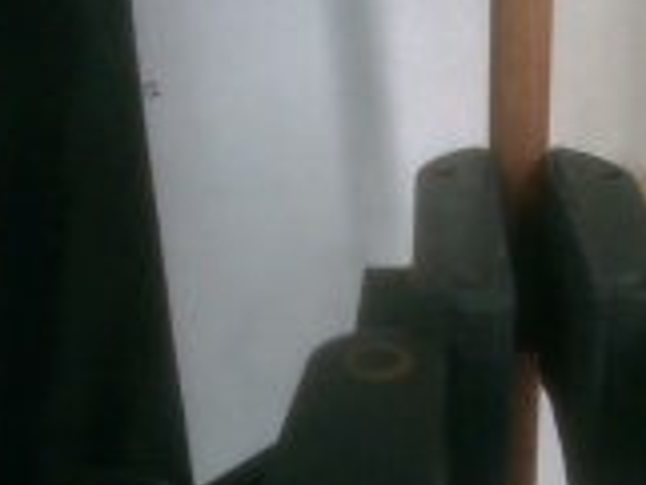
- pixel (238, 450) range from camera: 16.6 cm.
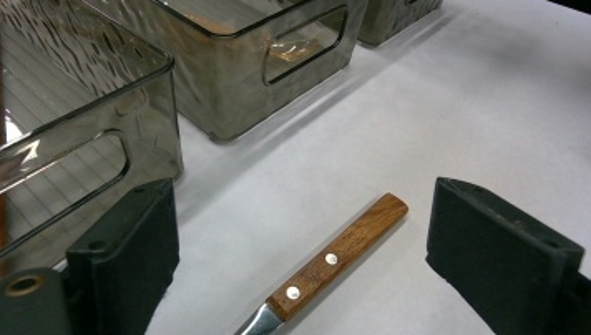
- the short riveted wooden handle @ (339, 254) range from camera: 17.8 cm.
